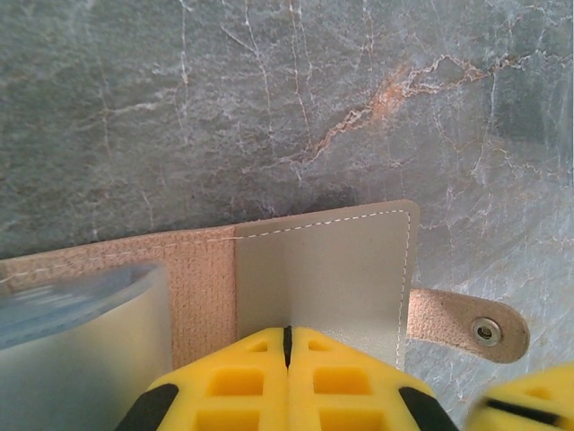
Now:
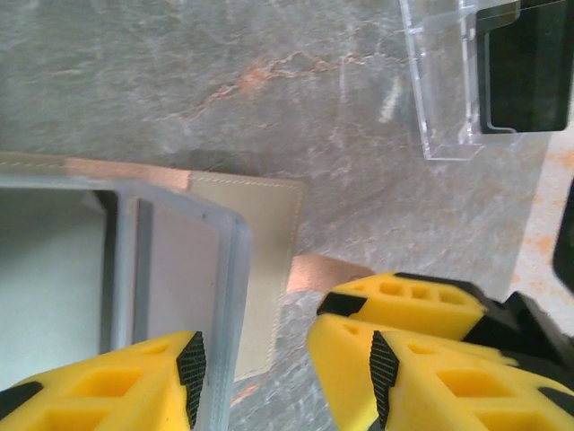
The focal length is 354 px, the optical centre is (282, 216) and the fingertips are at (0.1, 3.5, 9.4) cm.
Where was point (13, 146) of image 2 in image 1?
[53, 232]
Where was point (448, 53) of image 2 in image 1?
out of view
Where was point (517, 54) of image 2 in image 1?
out of view
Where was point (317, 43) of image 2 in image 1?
[470, 42]
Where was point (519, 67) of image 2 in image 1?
out of view
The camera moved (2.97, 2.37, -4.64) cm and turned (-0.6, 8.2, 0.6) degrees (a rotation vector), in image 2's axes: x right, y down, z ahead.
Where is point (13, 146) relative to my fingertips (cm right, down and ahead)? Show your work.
Match in image 1: (53, 232)
Lens distortion: small
Corrected for the turn = (53, 232) rotated by (0.6, -8.2, -0.6) degrees = (-26, 233)
Parallax in y = 233 − 146 = 87 px
Pixels from centre = 233 − 216 = 17 px
Depth = (focal length × move down − pixels from centre × move ahead) / parallax = (354 × 2.37 − 17 × (-4.64)) / 87 = (838.98 − (-78.88)) / 87 = 917.86 / 87 = 10.6 cm
Right of the camera = (x − centre x) × depth / focal length = (13 − 282) × 10.6 / 354 = -8.1 cm
Down from the camera = (y − centre y) × depth / focal length = (146 − 216) × 10.6 / 354 = -2.1 cm
Offset = (right, down, depth) − fingertips = (-8.1, -2.1, 10.6) − (0.1, 3.5, 9.4) = (-8.2, -5.6, 1.2) cm
Between the fingers? no
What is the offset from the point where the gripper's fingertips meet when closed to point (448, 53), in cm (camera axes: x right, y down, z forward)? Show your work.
Match in image 1: out of view, so can't triangulate
Depth by eye ≈ 24.0 cm
Right of the camera ≈ 11.4 cm
Down from the camera ≈ -11.2 cm
Offset = (right, down, depth) − fingertips = (11.4, -11.2, 24.0) − (0.1, 3.5, 9.4) = (11.3, -14.7, 14.6) cm
Between the fingers? no
